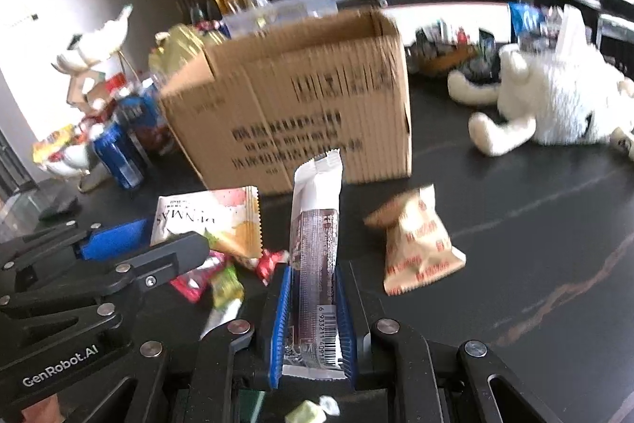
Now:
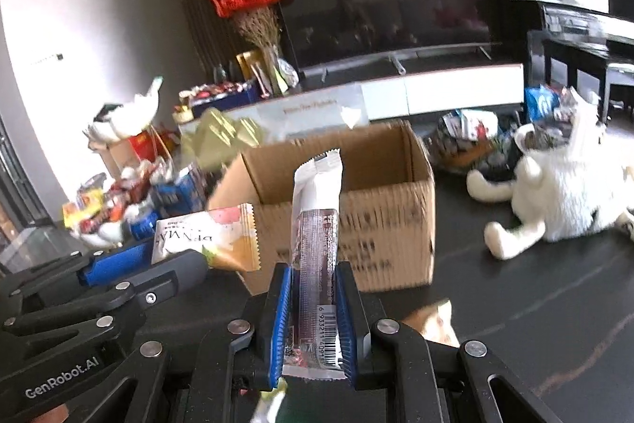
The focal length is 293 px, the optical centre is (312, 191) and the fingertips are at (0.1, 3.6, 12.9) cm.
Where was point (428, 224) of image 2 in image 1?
[400, 90]
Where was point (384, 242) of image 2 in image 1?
[351, 114]
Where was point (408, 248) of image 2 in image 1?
[380, 122]
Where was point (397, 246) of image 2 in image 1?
[367, 120]
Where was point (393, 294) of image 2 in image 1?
[367, 186]
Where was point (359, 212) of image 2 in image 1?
[319, 72]
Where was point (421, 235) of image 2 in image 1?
[393, 105]
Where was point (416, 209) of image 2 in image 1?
[384, 70]
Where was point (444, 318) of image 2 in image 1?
[427, 202]
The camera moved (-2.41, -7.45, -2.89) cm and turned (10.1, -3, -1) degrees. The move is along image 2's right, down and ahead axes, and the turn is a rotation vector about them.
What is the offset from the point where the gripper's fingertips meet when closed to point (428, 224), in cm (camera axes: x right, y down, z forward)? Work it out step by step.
Same point in image 1: (400, 90)
Lens distortion: too large to triangulate
Depth ≈ 26.8 cm
Right of the camera ≈ 11.3 cm
Down from the camera ≈ 3.1 cm
Offset = (right, down, depth) − fingertips = (11.3, 3.1, 26.8) − (0.1, 3.6, 12.9) = (11.2, -0.5, 13.9) cm
Between the fingers? no
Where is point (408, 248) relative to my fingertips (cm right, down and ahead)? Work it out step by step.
Same point in image 1: (380, 122)
Lens distortion: too large to triangulate
Depth ≈ 28.9 cm
Right of the camera ≈ 10.0 cm
Down from the camera ≈ 5.9 cm
Offset = (right, down, depth) − fingertips = (10.0, 5.9, 28.9) − (0.1, 3.6, 12.9) = (9.9, 2.3, 16.0) cm
Between the fingers? no
